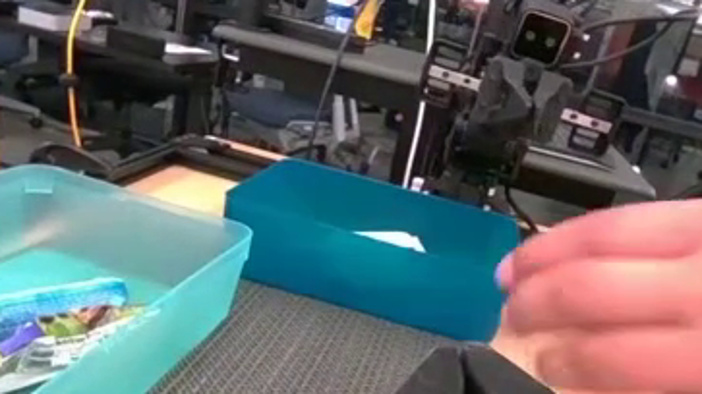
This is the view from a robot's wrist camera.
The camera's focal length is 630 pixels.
distance from camera to the spot at pixel (74, 286): 40.4 centimetres.
the spot at pixel (74, 286) / the spot at pixel (126, 192) distance: 10.4 centimetres.
the spot at pixel (335, 269) camera depth: 52.9 centimetres.
depth of the spot at pixel (126, 192): 48.8 centimetres.
camera-to-spot at pixel (262, 112) distance: 266.9 centimetres.
